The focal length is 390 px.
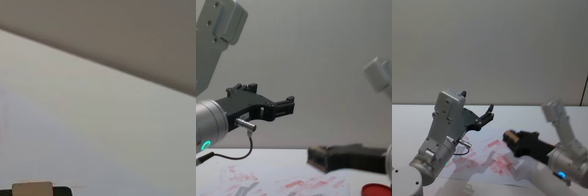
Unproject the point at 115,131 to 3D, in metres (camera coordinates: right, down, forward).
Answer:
(0.014, 0.031, 0.363)

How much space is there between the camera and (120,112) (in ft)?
1.259

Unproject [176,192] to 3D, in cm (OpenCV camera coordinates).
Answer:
(5.9, 7.3, 31.4)

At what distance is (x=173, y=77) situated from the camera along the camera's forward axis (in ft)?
1.409

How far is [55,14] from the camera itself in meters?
0.477

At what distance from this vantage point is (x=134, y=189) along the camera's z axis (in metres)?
0.313

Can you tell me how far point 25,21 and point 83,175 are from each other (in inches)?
10.69

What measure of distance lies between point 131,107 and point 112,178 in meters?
0.092

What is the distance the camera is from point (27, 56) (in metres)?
0.454

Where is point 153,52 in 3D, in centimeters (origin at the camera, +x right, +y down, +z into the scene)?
(5.6, -4.8, 42.7)

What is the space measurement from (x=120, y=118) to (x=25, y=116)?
0.091 m

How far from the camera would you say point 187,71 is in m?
0.417

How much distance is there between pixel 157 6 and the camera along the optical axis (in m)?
0.393

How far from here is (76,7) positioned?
1.483 feet

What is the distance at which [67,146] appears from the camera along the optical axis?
345 mm

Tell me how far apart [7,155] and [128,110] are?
0.126m

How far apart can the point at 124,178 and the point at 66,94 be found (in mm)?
119

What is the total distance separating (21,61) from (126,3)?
0.134m
